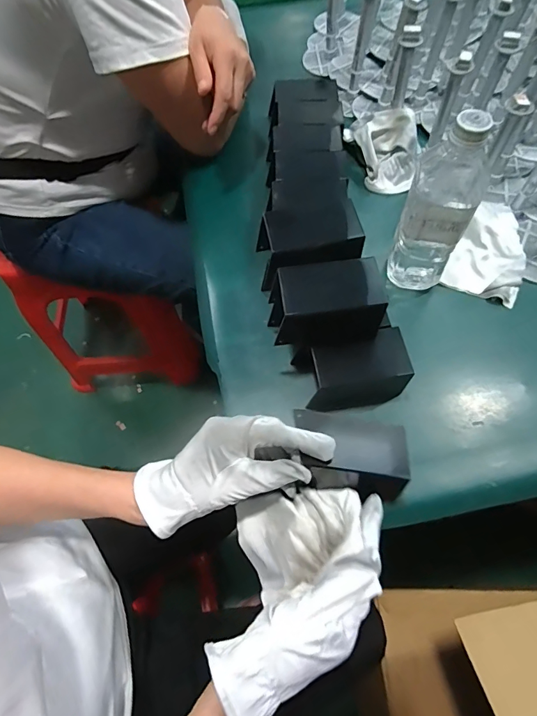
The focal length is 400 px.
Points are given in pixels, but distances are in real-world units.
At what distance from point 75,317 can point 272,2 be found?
1001 millimetres

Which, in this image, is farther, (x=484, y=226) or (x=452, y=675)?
(x=452, y=675)

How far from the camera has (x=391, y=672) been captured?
64.9 centimetres

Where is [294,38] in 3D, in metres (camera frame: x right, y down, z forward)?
(0.060, -0.746, 0.933)

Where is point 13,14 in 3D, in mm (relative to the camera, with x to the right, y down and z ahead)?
(-294, -395, 460)

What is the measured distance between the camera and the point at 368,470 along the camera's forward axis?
33.7 centimetres

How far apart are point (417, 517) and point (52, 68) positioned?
67.6 centimetres

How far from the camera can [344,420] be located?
0.37 metres

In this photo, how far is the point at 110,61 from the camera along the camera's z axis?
45.4 centimetres

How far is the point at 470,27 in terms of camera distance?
1.917ft

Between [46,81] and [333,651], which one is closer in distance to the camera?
[333,651]

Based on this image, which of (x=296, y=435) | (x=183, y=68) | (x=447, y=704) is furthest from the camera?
(x=447, y=704)

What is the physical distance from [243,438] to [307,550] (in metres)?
0.11

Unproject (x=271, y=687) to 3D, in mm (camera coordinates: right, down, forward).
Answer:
(2, 219, 266)

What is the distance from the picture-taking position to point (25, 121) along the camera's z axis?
566 mm

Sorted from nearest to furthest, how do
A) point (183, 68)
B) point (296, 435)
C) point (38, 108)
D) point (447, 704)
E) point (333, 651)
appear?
1. point (333, 651)
2. point (296, 435)
3. point (183, 68)
4. point (38, 108)
5. point (447, 704)

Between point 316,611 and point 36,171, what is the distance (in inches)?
28.22

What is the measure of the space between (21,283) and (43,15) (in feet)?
1.78

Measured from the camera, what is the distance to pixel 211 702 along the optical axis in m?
0.27

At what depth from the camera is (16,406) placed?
3.778 feet

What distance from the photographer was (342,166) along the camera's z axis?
53.0cm

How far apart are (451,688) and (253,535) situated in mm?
504

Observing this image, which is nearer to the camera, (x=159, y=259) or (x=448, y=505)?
(x=448, y=505)
